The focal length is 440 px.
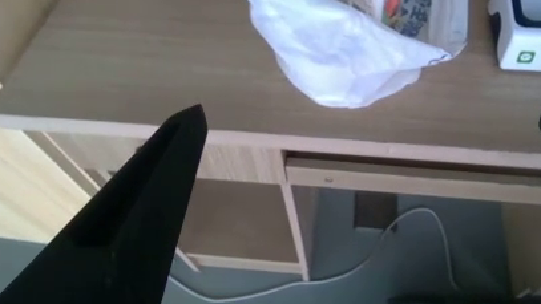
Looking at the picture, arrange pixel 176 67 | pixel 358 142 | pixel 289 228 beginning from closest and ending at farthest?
pixel 358 142 < pixel 176 67 < pixel 289 228

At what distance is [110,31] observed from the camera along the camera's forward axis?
0.589 m

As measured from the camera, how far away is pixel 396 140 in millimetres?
456

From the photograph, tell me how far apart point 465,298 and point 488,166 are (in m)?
0.635

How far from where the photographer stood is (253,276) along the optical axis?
3.714ft

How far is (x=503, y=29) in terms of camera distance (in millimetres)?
477

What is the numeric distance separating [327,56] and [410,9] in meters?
0.205

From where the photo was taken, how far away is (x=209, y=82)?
525 mm

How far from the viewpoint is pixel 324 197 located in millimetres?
1227

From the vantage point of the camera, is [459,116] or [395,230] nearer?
[459,116]

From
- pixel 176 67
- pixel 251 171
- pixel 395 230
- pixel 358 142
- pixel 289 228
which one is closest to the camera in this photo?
pixel 358 142

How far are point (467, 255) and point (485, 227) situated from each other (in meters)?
0.097

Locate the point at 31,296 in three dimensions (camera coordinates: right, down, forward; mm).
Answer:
(-39, 24, 79)

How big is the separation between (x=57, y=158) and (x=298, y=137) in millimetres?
432

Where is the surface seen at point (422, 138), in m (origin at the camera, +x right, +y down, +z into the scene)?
(0.160, -0.013, 0.454)

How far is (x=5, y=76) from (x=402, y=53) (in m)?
0.489

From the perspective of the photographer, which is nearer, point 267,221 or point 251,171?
point 251,171

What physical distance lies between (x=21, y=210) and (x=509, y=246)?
1.109 meters

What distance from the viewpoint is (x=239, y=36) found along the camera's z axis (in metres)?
0.562

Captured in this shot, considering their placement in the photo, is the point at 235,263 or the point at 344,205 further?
the point at 344,205

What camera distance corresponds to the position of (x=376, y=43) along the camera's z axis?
16.26 inches

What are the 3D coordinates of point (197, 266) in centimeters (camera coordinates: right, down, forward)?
(-17.7, 28.3, 113.7)

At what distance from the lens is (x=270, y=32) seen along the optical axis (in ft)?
1.394
